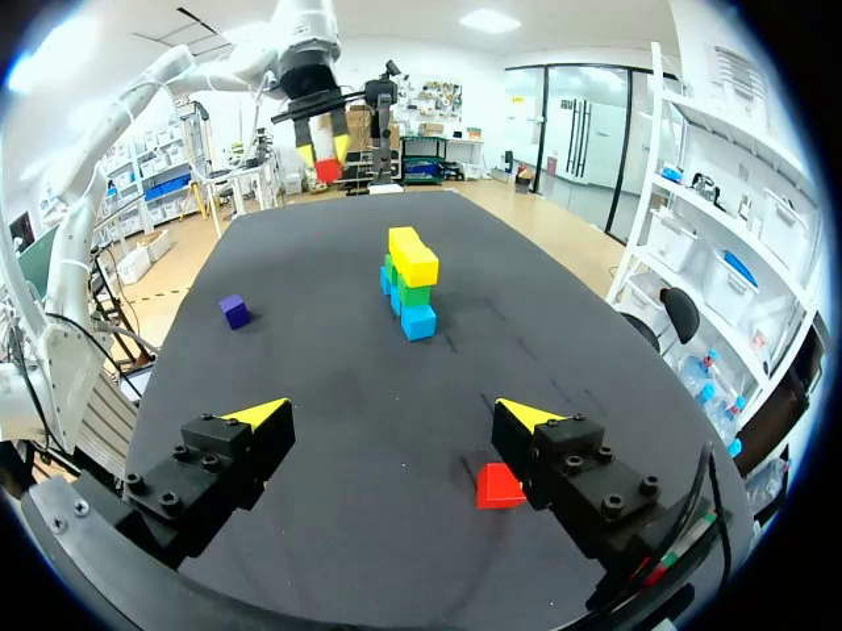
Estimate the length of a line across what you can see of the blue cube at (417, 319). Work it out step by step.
Physical size ≈ 3.7 cm
Edge pixels: (416, 306), (421, 339)
Size in the image = √((421 - 416)² + (339 - 306)²) = 33 px
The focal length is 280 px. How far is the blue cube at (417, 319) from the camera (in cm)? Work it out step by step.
Distance from the camera = focal length · physical size / size in the image = 280 · 3.7 / 33 = 31.4 cm
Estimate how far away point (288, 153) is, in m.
3.425
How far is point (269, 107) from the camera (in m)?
2.882
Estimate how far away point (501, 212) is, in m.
3.024
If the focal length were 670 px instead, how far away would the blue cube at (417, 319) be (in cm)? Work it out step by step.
Distance from the camera = focal length · physical size / size in the image = 670 · 3.7 / 33 = 75.1 cm
